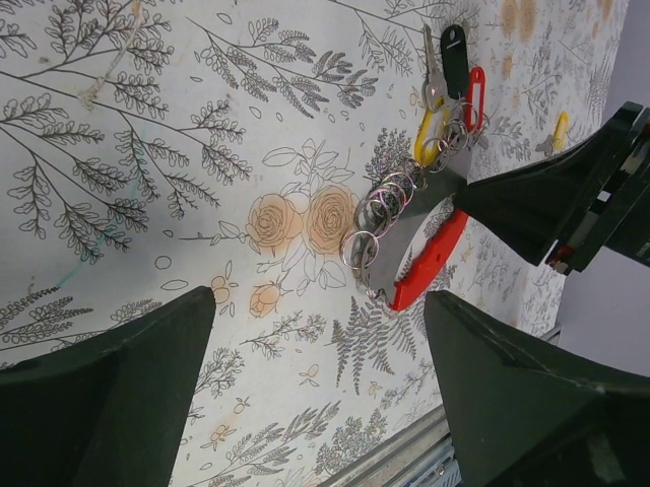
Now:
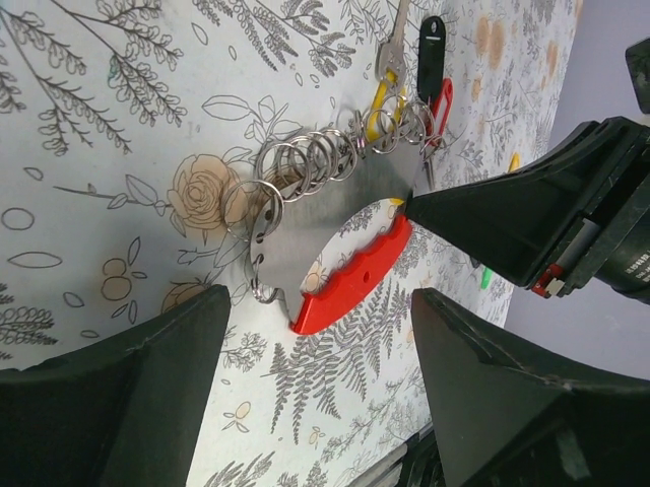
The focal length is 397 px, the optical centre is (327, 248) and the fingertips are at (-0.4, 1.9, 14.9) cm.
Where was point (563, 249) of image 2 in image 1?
[570, 233]
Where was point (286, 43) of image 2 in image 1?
[319, 94]
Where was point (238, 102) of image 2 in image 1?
[287, 151]
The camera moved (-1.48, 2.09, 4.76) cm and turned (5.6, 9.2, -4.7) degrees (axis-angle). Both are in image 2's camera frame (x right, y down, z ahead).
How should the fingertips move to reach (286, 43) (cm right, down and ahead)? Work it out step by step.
Same point in image 1: (319, 94)
Lens distortion: small
Without the rotation = (319, 94) rotated by (-5.6, -9.2, 4.7) degrees = (267, 133)
Disparity in y = 133 - 43 = 90 px
Pixels from centre = 133 - 248 = -115 px
Depth = (focal length × move down - pixels from centre × move ahead) / disparity = (397 × 2.09 - (-115) × 4.76) / 90 = (829.73 - (-547.4)) / 90 = 1377.13 / 90 = 15.3 cm
Right of the camera = (x - centre x) × depth / focal length = (286 - 327) × 15.3 / 397 = -1.6 cm
Down from the camera = (y - centre y) × depth / focal length = (43 - 248) × 15.3 / 397 = -7.9 cm
Offset = (right, down, depth) - fingertips = (-1.6, -7.9, 15.3) - (-0.4, 1.9, 14.9) = (-1.2, -9.8, 0.4) cm
Between the fingers? no
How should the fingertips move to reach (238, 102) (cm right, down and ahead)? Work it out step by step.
Same point in image 1: (287, 151)
Lens distortion: small
Without the rotation = (287, 151) rotated by (-5.6, -9.2, 4.7) degrees = (229, 184)
Disparity in y = 184 - 102 = 82 px
Pixels from centre = 184 - 248 = -64 px
Depth = (focal length × move down - pixels from centre × move ahead) / disparity = (397 × 2.09 - (-64) × 4.76) / 82 = (829.73 - (-304.64)) / 82 = 1134.37 / 82 = 13.8 cm
Right of the camera = (x - centre x) × depth / focal length = (238 - 327) × 13.8 / 397 = -3.1 cm
Down from the camera = (y - centre y) × depth / focal length = (102 - 248) × 13.8 / 397 = -5.1 cm
Offset = (right, down, depth) - fingertips = (-3.1, -5.1, 13.8) - (-0.4, 1.9, 14.9) = (-2.7, -7.0, -1.1) cm
Between the fingers? no
